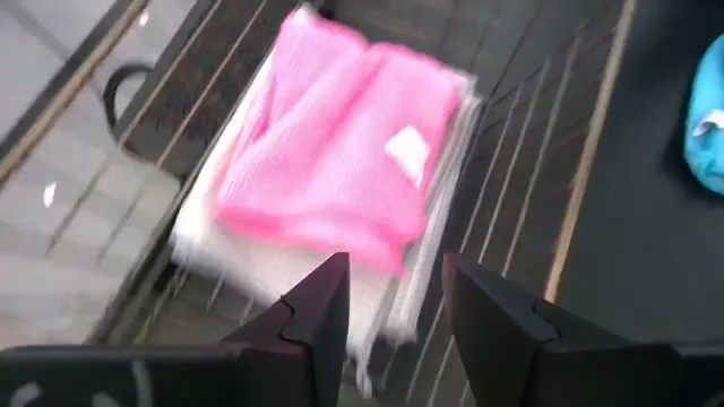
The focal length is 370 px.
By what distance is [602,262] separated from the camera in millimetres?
264

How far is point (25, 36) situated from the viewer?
4.243ft

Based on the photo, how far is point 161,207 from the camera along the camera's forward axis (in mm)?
280

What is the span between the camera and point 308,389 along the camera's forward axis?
0.058 meters

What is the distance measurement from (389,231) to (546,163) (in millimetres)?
151

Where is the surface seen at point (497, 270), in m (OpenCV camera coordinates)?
(0.095, 0.046, 0.262)

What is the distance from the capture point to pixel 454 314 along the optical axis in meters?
0.096

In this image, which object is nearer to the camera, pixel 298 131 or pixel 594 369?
pixel 594 369

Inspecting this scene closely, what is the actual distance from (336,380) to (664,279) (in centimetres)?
28.3

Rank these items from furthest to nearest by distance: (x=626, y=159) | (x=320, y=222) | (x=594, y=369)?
(x=626, y=159) > (x=320, y=222) > (x=594, y=369)

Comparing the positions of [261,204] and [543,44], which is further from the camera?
[543,44]

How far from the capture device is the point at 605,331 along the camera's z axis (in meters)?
0.062

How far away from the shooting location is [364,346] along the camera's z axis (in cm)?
23.1

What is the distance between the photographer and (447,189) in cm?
24.5

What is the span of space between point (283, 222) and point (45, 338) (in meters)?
0.190

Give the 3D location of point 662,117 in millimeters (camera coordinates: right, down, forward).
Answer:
(246, -74, 300)

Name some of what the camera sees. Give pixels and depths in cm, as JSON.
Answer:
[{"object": "white towel", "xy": [243, 254], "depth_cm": 24.3}]

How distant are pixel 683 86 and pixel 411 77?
24.5 cm
